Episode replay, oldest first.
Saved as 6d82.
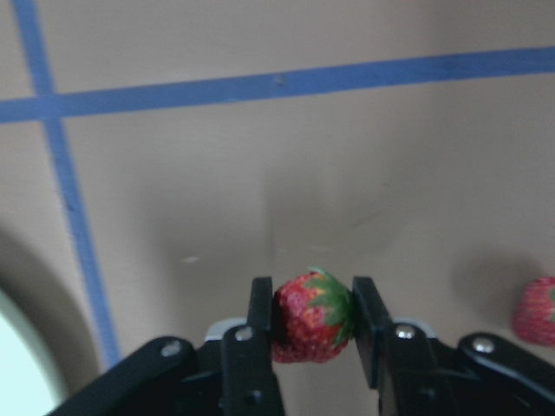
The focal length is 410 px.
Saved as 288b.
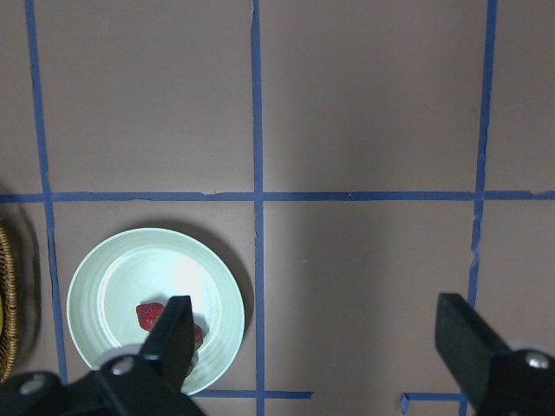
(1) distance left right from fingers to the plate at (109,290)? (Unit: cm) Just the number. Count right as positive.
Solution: -21.6
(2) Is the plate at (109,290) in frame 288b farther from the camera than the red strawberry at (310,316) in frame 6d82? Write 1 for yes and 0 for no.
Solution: 1
